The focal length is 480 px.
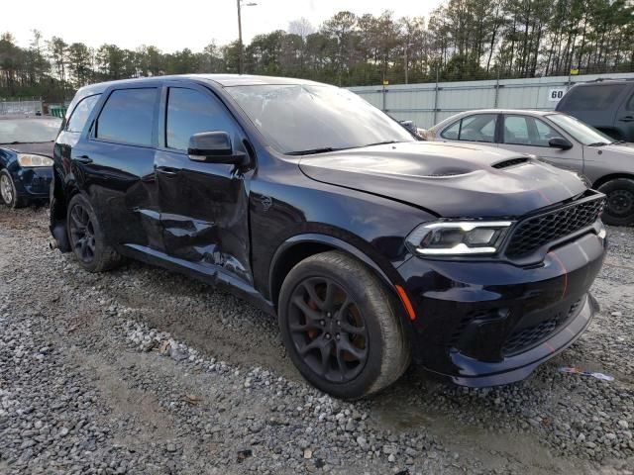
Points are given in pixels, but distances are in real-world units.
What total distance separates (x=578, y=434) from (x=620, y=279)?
2629 millimetres

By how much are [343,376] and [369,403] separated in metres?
0.23

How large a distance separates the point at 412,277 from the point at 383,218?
315 mm

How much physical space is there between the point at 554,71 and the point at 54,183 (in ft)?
164

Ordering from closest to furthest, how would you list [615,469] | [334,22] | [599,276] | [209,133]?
[615,469] → [209,133] → [599,276] → [334,22]

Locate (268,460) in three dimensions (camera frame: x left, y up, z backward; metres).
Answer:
(0.22, -1.04, -2.26)

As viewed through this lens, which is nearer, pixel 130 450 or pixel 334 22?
pixel 130 450

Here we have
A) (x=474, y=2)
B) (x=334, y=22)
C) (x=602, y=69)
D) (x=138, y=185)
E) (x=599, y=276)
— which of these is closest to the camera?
(x=138, y=185)

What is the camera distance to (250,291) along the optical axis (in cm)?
309

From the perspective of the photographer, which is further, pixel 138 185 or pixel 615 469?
pixel 138 185

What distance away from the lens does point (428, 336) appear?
2.23 m

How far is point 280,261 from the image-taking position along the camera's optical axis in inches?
111

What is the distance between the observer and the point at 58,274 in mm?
4879

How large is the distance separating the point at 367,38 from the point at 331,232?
6380 cm

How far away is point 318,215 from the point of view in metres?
2.53

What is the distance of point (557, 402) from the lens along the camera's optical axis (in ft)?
8.50

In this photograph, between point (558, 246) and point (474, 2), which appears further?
point (474, 2)

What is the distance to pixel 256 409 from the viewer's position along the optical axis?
2639 millimetres

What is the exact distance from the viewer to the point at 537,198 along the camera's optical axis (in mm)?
2326

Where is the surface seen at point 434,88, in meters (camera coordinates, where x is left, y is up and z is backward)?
(-5.97, 7.58, -24.59)

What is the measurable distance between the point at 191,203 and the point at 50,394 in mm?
1443

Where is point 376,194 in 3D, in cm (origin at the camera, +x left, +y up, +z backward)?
(-30, 21, -239)

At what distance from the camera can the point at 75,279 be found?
4730 millimetres
